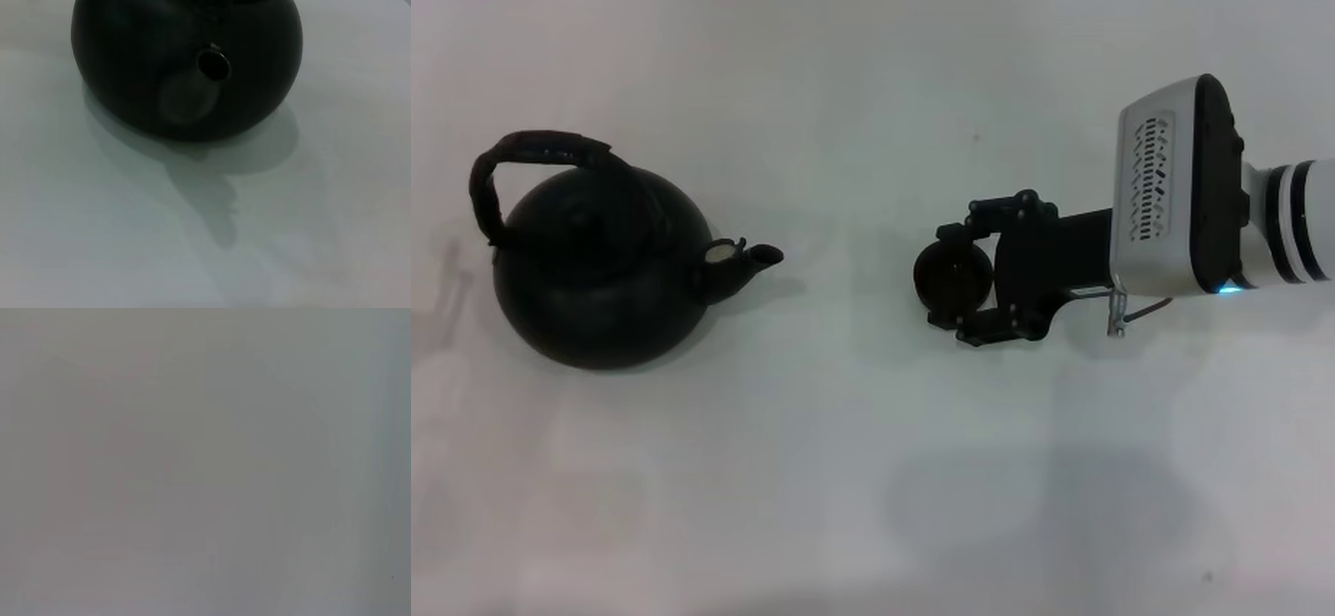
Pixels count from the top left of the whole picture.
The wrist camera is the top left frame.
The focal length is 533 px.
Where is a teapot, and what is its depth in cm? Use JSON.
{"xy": [137, 39], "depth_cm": 25.6}
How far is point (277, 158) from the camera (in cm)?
30.9
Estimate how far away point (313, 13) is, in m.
0.476
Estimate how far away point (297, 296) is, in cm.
23.8
